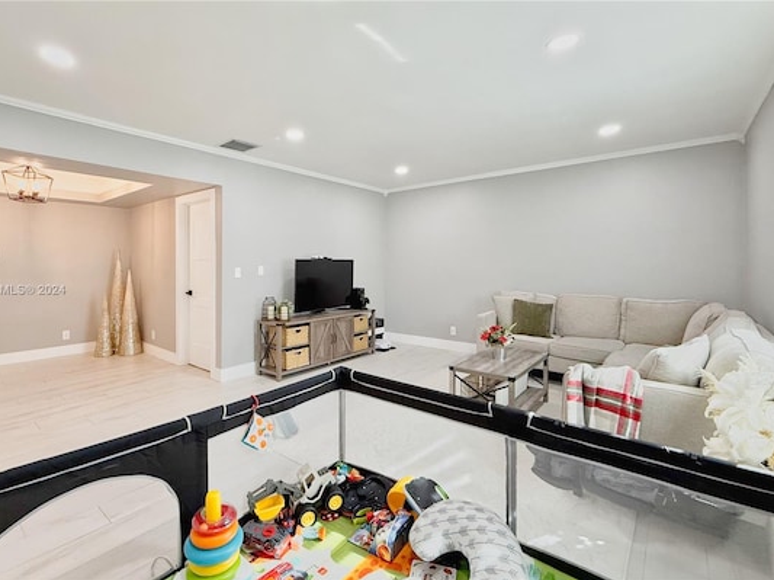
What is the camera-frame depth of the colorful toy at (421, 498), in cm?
119.2
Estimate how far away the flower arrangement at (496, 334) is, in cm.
368.6
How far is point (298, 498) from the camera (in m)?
1.224
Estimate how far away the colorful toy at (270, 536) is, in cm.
105.8
